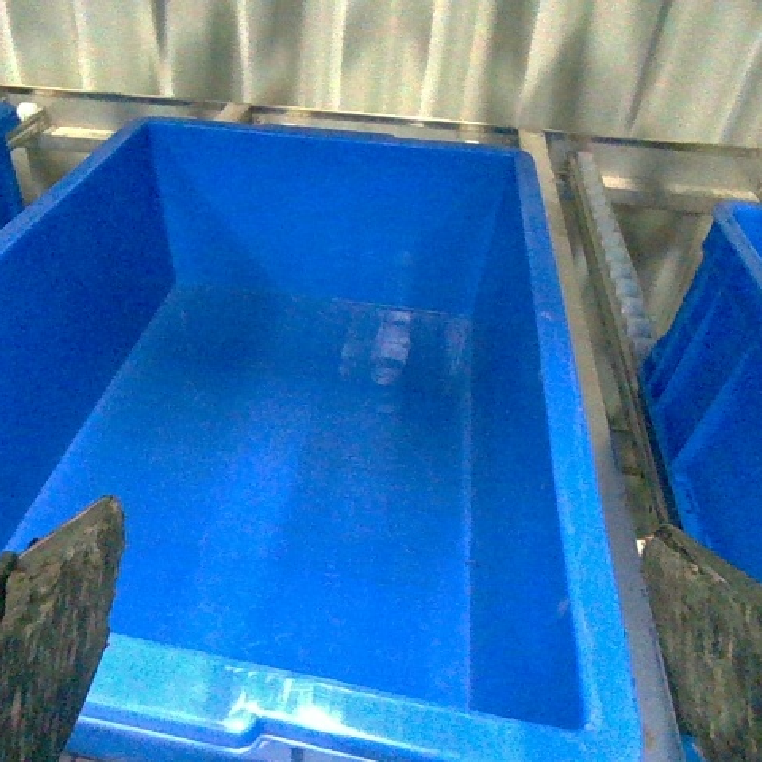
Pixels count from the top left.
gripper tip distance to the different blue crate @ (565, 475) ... 19.7 cm
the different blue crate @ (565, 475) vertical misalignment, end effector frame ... down by 10.0 cm
